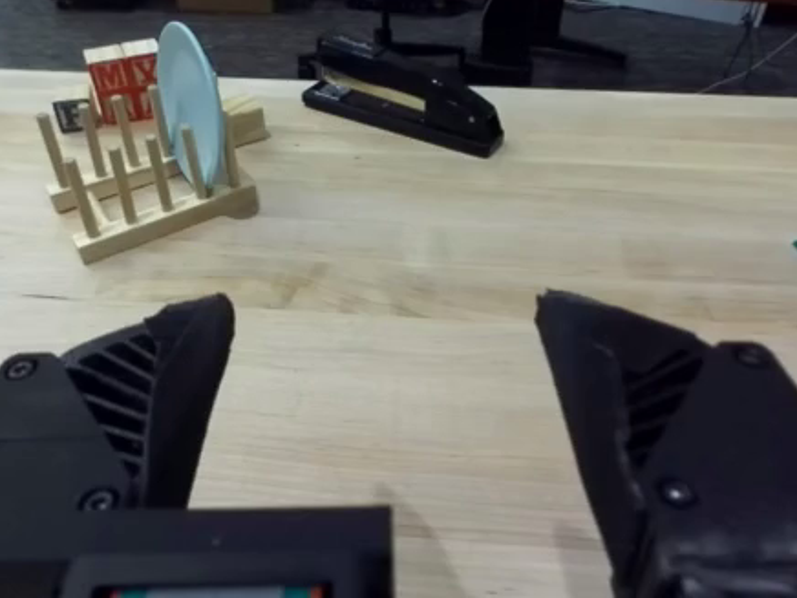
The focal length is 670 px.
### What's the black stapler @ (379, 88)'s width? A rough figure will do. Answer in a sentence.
The breadth of the black stapler @ (379, 88) is about 6 cm.

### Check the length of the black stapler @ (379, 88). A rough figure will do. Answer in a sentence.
Taking its longest dimension, the black stapler @ (379, 88) measures about 17 cm.

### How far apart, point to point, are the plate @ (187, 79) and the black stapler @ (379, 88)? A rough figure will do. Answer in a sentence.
Measured in 3D, the distance from the plate @ (187, 79) to the black stapler @ (379, 88) is 18 cm.

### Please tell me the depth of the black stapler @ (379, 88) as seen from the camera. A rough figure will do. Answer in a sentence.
The depth of the black stapler @ (379, 88) is 56 cm.

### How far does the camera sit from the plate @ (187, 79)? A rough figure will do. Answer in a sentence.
The distance between the camera and the plate @ (187, 79) comes out to 44 cm.

